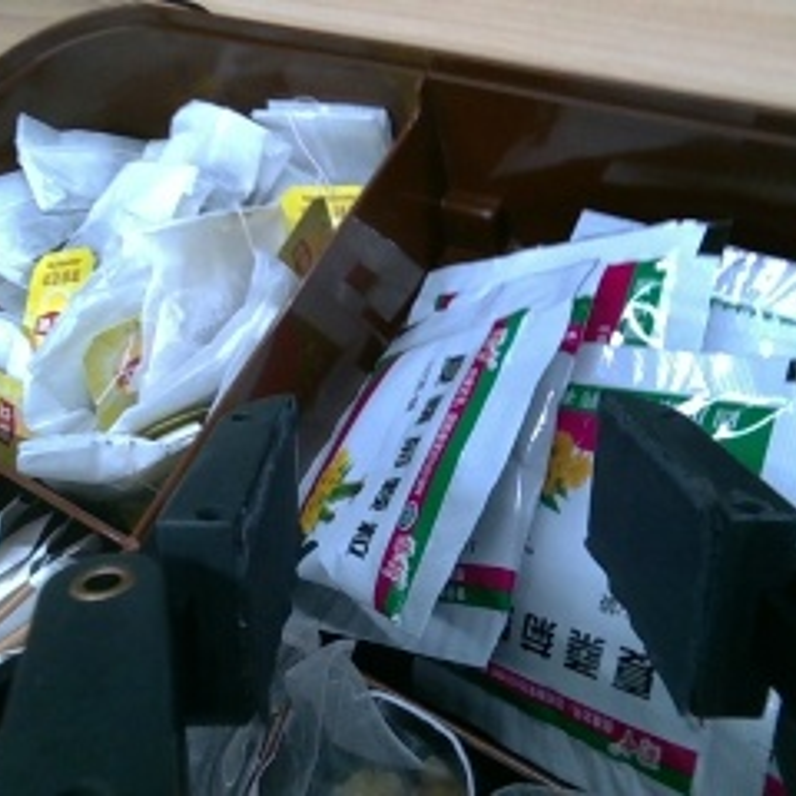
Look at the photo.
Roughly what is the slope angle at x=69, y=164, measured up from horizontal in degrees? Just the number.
23
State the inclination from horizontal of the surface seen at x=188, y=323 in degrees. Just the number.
7
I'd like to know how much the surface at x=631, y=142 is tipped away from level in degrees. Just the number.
87
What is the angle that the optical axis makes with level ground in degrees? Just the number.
60
